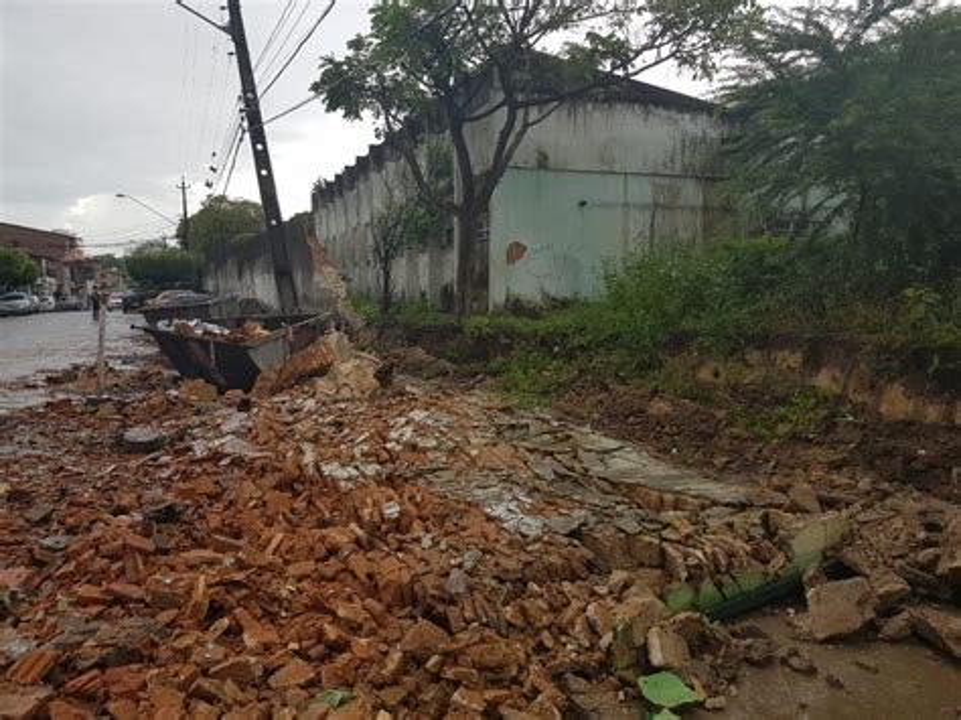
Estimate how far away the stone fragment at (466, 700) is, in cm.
318.8
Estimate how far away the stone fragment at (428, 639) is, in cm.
343.1
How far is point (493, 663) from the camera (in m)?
3.44
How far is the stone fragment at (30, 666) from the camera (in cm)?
314.5
